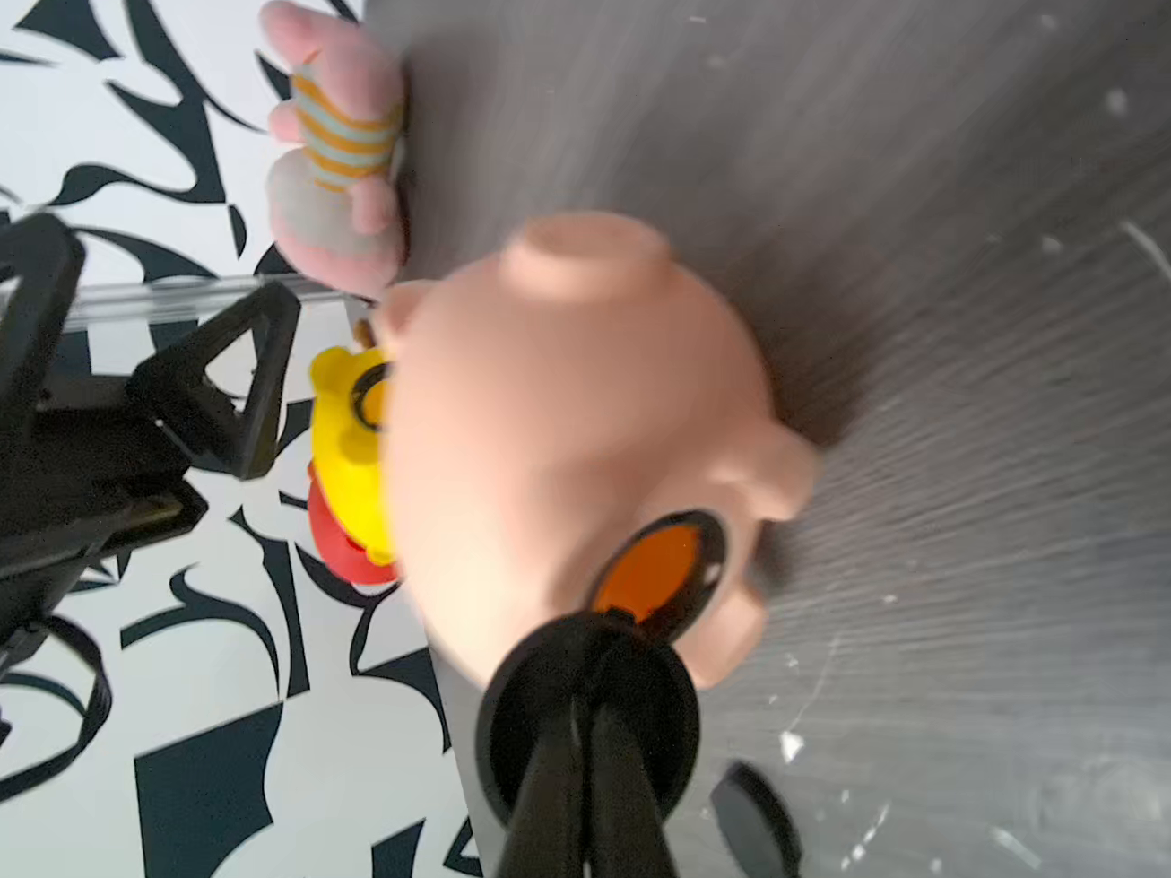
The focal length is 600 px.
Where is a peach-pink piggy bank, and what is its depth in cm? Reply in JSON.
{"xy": [589, 450], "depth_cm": 12.1}
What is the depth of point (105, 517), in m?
0.193
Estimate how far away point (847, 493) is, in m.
0.152
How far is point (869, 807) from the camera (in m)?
0.163
